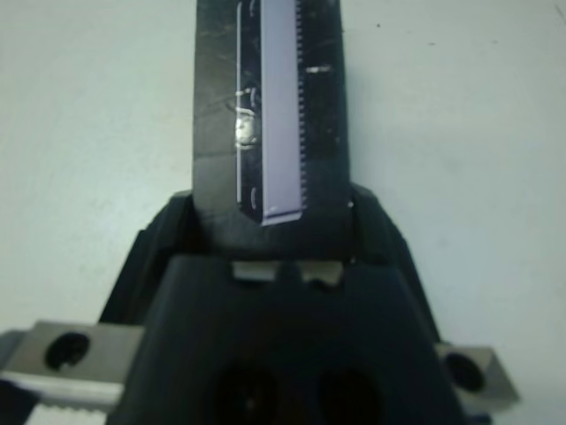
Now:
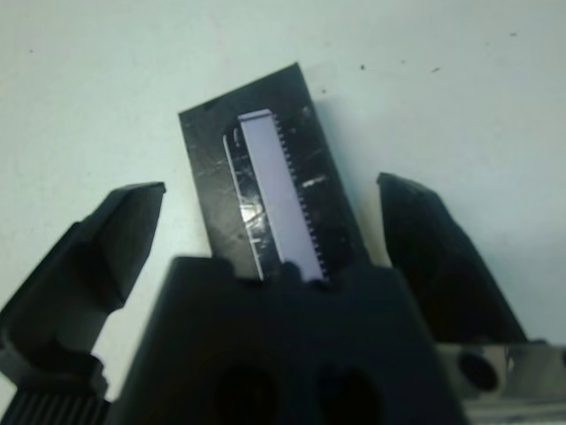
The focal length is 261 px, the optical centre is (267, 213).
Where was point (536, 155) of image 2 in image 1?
[487, 125]
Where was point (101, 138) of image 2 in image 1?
[155, 22]
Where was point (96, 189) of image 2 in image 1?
[133, 54]
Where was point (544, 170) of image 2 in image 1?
[490, 136]
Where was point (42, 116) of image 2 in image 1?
out of view
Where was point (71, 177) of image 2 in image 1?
[115, 41]
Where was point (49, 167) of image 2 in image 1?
[99, 30]
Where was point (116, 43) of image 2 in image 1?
out of view
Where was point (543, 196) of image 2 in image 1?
[486, 152]
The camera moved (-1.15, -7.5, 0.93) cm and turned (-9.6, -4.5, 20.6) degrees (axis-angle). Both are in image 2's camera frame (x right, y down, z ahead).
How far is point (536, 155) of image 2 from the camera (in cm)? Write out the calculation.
Match in image 1: (487, 125)
Lens distortion: too large to triangulate
Depth ≈ 9.4 cm
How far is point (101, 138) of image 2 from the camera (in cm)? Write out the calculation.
Match in image 1: (155, 22)
Lens distortion: small
Corrected for the turn = (155, 22) rotated by (9.6, 4.5, -20.6) degrees = (93, 13)
Shift in y = 13 - 138 = -125 px
Pixels from centre = 13 - 213 = -200 px
Depth = (focal length · move down - pixels from centre · move ahead) / shift = (261 · (-7.5) - (-200) · 0.93) / (-125) = (-1957.5 - (-186)) / (-125) = -1771.5 / (-125) = 14.2 cm
